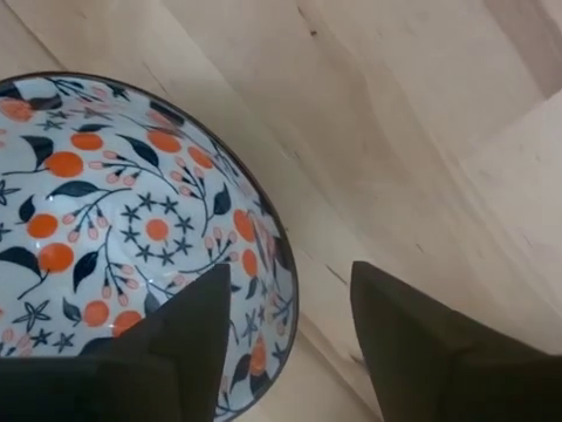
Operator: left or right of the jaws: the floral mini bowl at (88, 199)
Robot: Left.
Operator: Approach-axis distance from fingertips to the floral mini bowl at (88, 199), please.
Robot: Around 1.9in.
